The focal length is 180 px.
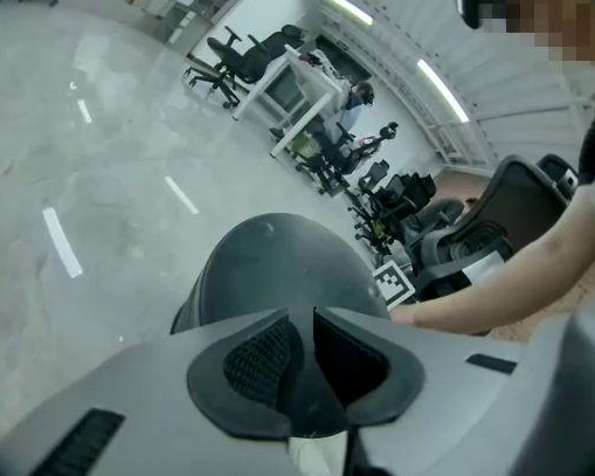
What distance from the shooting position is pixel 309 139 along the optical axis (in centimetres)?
198.4

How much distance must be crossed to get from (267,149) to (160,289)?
4.532ft

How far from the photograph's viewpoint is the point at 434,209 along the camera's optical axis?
4.617 feet

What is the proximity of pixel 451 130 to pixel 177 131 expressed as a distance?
4.47 meters

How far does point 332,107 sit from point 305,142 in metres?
0.66

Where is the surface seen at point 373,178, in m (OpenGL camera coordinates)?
(1.731, 1.351, -3.688)

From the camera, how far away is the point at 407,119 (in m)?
3.24

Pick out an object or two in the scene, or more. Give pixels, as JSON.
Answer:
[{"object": "wastebasket", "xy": [267, 273]}]

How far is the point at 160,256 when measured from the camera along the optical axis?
1.040ft

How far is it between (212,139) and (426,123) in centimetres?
457.6

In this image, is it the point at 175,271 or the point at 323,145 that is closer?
the point at 175,271

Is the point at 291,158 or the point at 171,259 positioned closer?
the point at 171,259

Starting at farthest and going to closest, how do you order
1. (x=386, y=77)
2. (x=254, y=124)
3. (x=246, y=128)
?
(x=386, y=77), (x=254, y=124), (x=246, y=128)

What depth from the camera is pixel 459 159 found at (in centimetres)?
292.6

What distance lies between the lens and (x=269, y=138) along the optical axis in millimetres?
1706

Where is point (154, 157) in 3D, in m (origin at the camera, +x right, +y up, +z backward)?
(-0.447, 0.246, -0.432)

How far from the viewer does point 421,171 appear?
3625 millimetres

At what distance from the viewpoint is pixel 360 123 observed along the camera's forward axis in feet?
11.55
